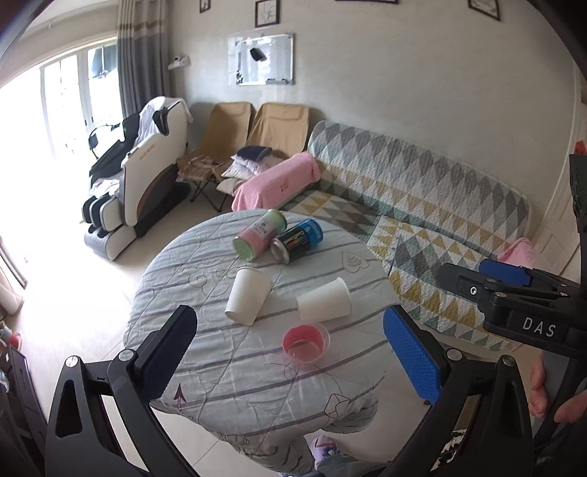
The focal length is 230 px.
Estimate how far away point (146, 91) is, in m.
1.718
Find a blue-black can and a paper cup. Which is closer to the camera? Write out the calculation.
Blue-black can: at (302, 237), depth ≈ 48.1 cm
Paper cup: at (251, 287), depth ≈ 37.5 cm
Compare the depths: 37.5 < 48.1
Closer to the camera: paper cup
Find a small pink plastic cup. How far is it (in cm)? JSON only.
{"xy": [304, 343], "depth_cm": 35.0}
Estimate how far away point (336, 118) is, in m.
1.371
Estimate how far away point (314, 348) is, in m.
0.344
